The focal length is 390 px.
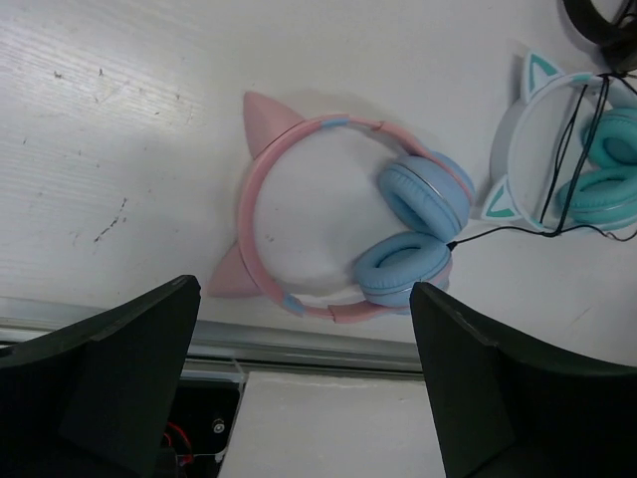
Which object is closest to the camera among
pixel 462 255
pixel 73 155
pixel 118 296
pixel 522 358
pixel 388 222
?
pixel 522 358

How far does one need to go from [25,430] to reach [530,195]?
489mm

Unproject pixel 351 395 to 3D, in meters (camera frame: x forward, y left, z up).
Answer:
(0.415, -0.035, -0.163)

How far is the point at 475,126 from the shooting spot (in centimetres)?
39.9

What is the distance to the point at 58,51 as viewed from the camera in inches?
9.99

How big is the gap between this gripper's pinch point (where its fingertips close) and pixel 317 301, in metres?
0.232

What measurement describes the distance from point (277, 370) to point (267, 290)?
0.099 meters

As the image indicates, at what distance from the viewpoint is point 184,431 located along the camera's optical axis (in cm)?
35.1

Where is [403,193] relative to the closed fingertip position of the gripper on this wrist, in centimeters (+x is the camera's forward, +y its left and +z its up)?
(17.3, -7.6, 5.7)

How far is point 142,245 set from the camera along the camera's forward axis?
304 mm

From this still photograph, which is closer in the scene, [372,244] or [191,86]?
[191,86]

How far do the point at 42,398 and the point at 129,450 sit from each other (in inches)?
1.57

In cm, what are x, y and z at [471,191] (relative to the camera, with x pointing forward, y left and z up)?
(32.8, -12.9, 4.3)

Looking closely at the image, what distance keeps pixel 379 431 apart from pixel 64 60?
0.453 meters

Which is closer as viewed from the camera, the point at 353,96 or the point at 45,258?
the point at 45,258

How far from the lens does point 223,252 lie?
33.1 cm

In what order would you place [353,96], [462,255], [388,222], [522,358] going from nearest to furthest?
[522,358]
[353,96]
[388,222]
[462,255]

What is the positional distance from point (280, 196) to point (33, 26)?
0.655 ft

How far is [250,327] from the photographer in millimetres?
359

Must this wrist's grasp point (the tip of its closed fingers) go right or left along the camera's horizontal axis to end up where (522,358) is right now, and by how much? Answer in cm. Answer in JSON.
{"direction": "right", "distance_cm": 4.4}

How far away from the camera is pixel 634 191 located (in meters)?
0.408

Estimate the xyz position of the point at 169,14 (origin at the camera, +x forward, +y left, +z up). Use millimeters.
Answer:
(273, 105, 161)

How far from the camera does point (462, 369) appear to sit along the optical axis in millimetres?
97

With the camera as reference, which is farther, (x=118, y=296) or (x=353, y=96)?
(x=353, y=96)

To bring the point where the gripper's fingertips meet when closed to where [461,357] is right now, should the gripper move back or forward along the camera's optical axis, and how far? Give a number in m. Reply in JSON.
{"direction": "back", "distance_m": 0.052}

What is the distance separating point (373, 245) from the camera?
387 millimetres

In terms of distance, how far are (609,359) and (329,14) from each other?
0.655 metres
